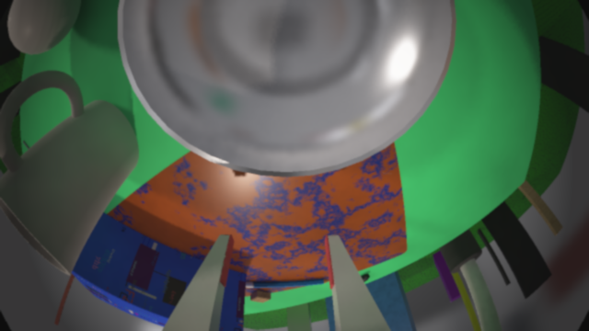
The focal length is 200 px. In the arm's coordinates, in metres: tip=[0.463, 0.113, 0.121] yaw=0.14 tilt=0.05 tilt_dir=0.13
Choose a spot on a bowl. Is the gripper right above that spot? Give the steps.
Bowl: at (286, 75)
Where the gripper would land: (278, 197)
Offset right in the image ~ 0.009 m
Offset up in the image ~ 0.091 m
Image right, in the arm's axes = (cos(yaw), sin(yaw)) = (cos(0.14), sin(0.14)) = (0.990, 0.140)
Image up, in the arm's axes = (-sin(yaw), cos(yaw)) = (-0.140, 0.990)
Move = offset right * image right + offset up * image up = 0.009 * (0.990, 0.140) + 0.091 * (-0.140, 0.990) = (-0.004, 0.091) m
Target = tip + move = (0.463, 0.113) + (-0.004, 0.091) = (0.459, 0.204) m
Length of the move = sqrt((-0.004)**2 + 0.091**2) = 0.091 m
Lined up (within 0.02 m)? 0.091 >= 0.02, so no
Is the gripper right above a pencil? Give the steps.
Pencil: at (285, 283)
Where the gripper would land: (278, 197)
Offset right in the image ~ -0.001 m
Offset up in the image ~ -0.171 m
Image right, in the arm's axes = (cos(yaw), sin(yaw)) = (cos(0.14), sin(0.14)) = (0.990, 0.140)
Image up, in the arm's axes = (-sin(yaw), cos(yaw)) = (-0.140, 0.990)
Move = offset right * image right + offset up * image up = -0.001 * (0.990, 0.140) + (-0.171) * (-0.140, 0.990) = (0.023, -0.169) m
Target = tip + move = (0.463, 0.113) + (0.023, -0.169) = (0.486, -0.056) m
Length of the move = sqrt(0.023**2 + (-0.169)**2) = 0.171 m
Lined up (within 0.02 m)? 0.171 >= 0.02, so no
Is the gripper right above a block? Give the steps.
Block: at (260, 296)
Where the gripper would land: (278, 197)
Offset right in the image ~ -0.042 m
Offset up in the image ~ -0.214 m
Image right, in the arm's axes = (cos(yaw), sin(yaw)) = (cos(0.14), sin(0.14)) = (0.990, 0.140)
Image up, in the arm's axes = (-sin(yaw), cos(yaw)) = (-0.140, 0.990)
Move = offset right * image right + offset up * image up = -0.042 * (0.990, 0.140) + (-0.214) * (-0.140, 0.990) = (-0.012, -0.218) m
Target = tip + move = (0.463, 0.113) + (-0.012, -0.218) = (0.451, -0.105) m
Length of the move = sqrt((-0.012)**2 + (-0.218)**2) = 0.218 m
Lined up (within 0.02 m)? 0.218 >= 0.02, so no
